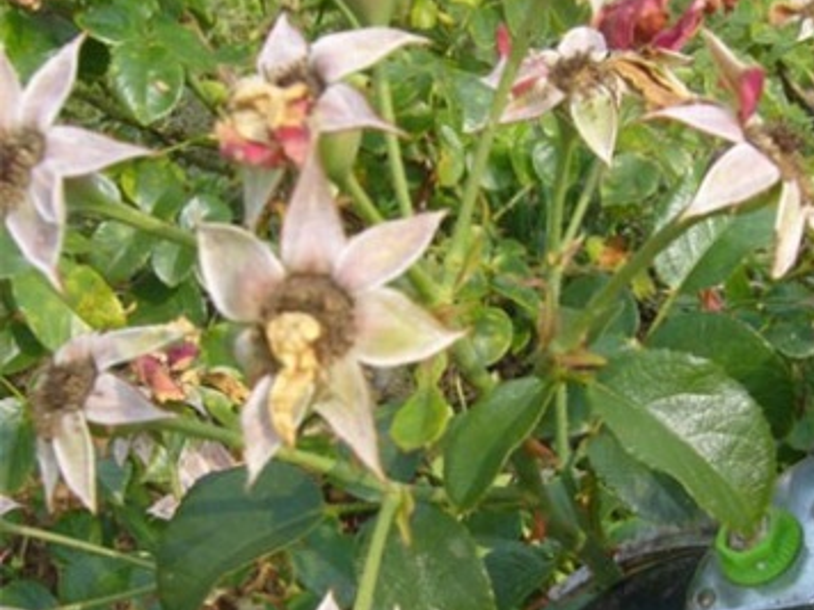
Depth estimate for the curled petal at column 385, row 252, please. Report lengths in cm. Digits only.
55.0
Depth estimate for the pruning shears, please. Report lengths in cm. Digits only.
61.6
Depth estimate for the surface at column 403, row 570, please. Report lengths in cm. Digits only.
60.8
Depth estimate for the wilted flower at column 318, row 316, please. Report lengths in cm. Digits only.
54.5
